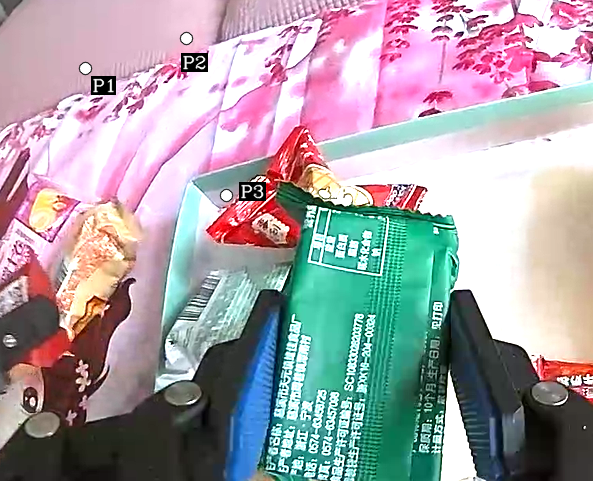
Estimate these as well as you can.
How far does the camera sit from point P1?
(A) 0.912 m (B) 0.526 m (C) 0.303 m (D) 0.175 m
B
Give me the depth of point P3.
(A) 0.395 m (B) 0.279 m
B
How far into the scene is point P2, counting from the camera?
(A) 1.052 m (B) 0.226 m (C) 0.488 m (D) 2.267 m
C
